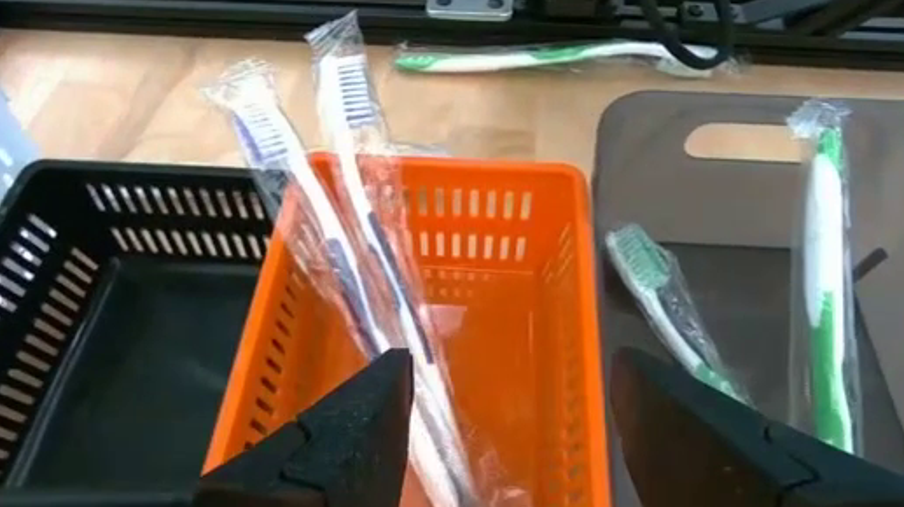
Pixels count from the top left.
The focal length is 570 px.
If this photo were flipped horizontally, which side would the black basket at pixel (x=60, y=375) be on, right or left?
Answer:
Right.
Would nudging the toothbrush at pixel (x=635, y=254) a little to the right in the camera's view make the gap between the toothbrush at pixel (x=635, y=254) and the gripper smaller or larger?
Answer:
Larger.
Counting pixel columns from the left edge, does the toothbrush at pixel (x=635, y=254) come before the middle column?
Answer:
No.
